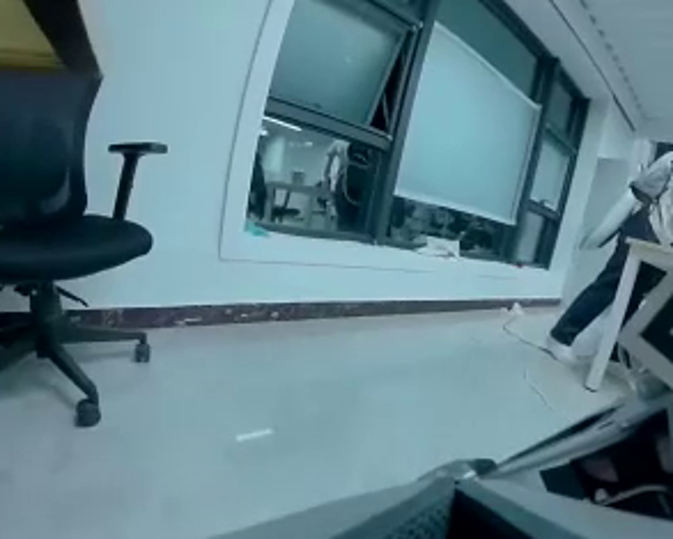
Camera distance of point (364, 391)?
3.9 ft
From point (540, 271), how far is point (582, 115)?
6.9 ft
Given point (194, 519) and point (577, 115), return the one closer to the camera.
Point (194, 519)
